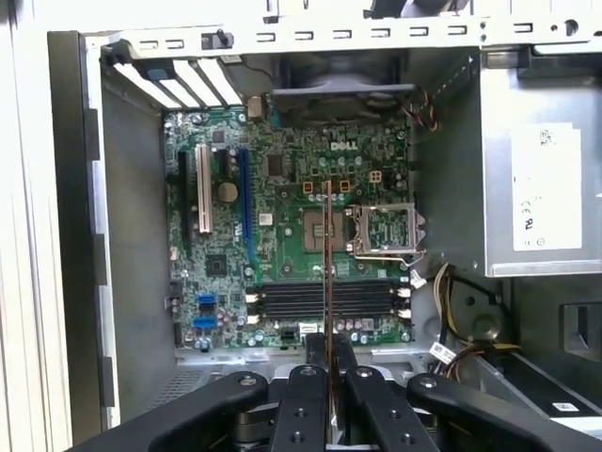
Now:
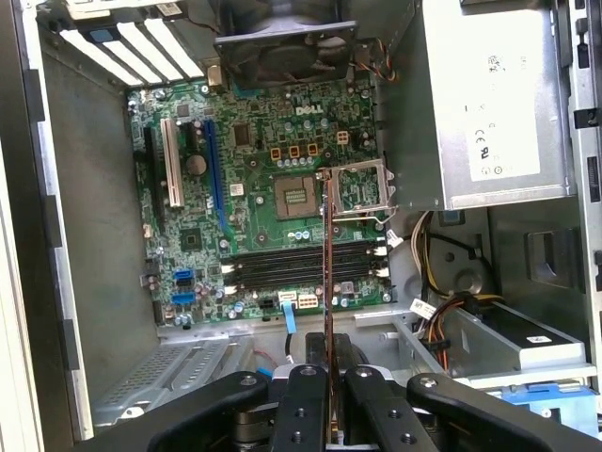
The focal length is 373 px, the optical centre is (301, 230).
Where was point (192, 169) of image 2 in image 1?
[223, 196]
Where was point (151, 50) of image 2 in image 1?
[197, 81]
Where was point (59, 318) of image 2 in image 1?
[99, 355]
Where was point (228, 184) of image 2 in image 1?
[257, 213]
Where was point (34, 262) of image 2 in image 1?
[79, 298]
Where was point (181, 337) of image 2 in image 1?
[198, 359]
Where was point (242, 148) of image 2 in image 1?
[274, 178]
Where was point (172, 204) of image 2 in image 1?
[201, 230]
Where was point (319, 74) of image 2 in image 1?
[362, 119]
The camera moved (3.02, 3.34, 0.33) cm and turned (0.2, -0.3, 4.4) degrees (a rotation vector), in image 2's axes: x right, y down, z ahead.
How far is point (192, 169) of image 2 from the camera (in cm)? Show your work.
In image 1: (223, 196)
Lens distortion: small
Corrected for the turn = (223, 196) rotated by (-0.2, 0.3, -4.4) degrees = (223, 203)
Shift in y = 203 − 169 = 34 px
Pixels from centre = 203 − 230 = -27 px
Depth = (focal length × move down − pixels from centre × move ahead) ÷ shift = (373 × 3.34 − (-27) × 0.33) ÷ 34 = (1245.82 − (-8.91)) ÷ 34 = 1254.73 ÷ 34 = 36.9 cm
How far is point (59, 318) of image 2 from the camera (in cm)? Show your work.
In image 1: (99, 355)
Lens distortion: small
Corrected for the turn = (99, 355) rotated by (-0.2, 0.3, -4.4) degrees = (111, 371)
Shift in y = 371 − 318 = 53 px
Pixels from centre = 371 − 230 = 141 px
Depth = (focal length × move down − pixels from centre × move ahead) ÷ shift = (373 × 3.34 − 141 × 0.33) ÷ 53 = (1245.82 − 46.53) ÷ 53 = 1199.29 ÷ 53 = 22.6 cm
